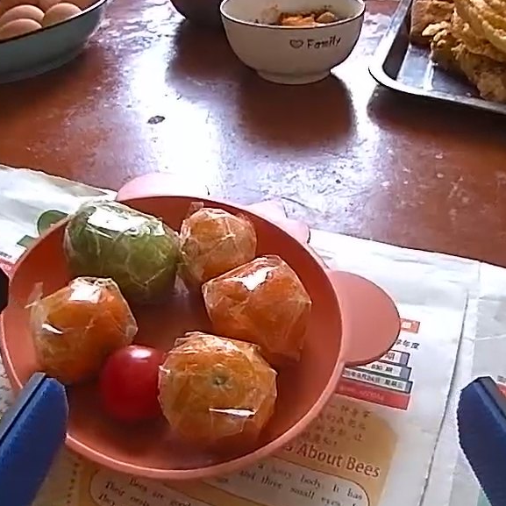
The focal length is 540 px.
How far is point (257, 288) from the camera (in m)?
0.201
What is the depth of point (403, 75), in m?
0.427
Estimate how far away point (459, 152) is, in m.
0.339
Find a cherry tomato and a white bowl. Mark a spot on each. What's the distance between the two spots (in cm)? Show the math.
Cherry tomato: pixel (128, 383), depth: about 18.9 cm
White bowl: pixel (289, 55), depth: about 37.8 cm
Gap across the image: about 20.0 cm
Depth gap = 37.8 - 18.9 = 18.9 cm
Straight-line distance = sqrt(gap across the image^2 + depth gap^2) = sqrt(20.0^2 + 18.9^2) = 27.5 cm
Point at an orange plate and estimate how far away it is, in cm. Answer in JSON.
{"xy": [347, 328], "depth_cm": 20.3}
